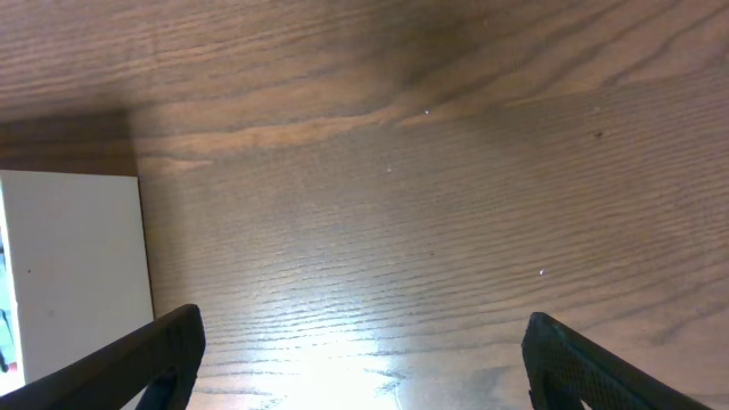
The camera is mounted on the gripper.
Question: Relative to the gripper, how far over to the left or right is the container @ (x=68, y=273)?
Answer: left by 16.9 cm

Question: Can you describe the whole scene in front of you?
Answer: I'm looking at a dark brown wood-grain surface that is mostly bare, with a few small specks and a bright patch of reflected light near the bottom. A white box-like object is partly in view at the left edge, with some colour showing on its side. The two dark fingers of my gripper reach in from the bottom corners, with open space between them.

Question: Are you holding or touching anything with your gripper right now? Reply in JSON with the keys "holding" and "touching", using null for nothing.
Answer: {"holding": null, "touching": null}

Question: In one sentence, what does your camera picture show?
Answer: It shows a brown wood-grain surface with a white box-like object at the left edge and two dark gripper fingers at the bottom.

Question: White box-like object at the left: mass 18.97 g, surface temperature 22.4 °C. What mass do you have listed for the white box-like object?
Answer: The white box-like object's mass is listed as 18.97 g.

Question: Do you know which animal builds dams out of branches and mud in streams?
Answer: Beavers build dams out of branches and mud.

